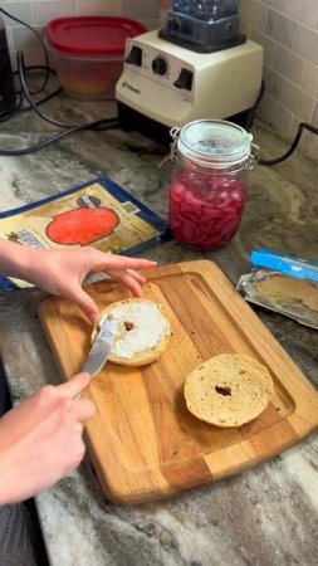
> Does the butter knife at pixel (99, 350) or the red container lid at pixel (92, 34) sit farther from the camera?
[A] the red container lid [B] the butter knife
A
> How wide is the glass jar at pixel (209, 181), for grasping purposes?
[A] 2.3cm [B] 6.0cm [C] 9.7cm [D] 3.7cm
C
> Width across the butter knife at pixel (99, 350), please.
2.0cm
> how long is the glass jar at pixel (209, 181)
[A] 16.8cm [B] 40.5cm [C] 26.1cm
A
> What's your best estimate of how long the red container lid at pixel (92, 34) is?
[A] 17.3cm [B] 24.9cm [C] 35.9cm [D] 12.0cm
A
> Hey, how wide's the bagel half at pixel (228, 390)?
[A] 9.7cm [B] 2.2cm [C] 4.6cm [D] 20.4cm
A
> What width must the gripper clear to close on the bagel half with cream cheese at pixel (136, 331)?
[A] 35.6cm [B] 18.0cm [C] 9.1cm [D] 4.6cm
C
